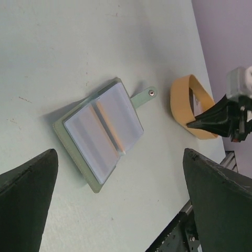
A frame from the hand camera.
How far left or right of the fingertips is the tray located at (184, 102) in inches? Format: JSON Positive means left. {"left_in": -4.8}
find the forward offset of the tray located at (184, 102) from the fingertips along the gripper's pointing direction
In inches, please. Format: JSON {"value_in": 9.0}
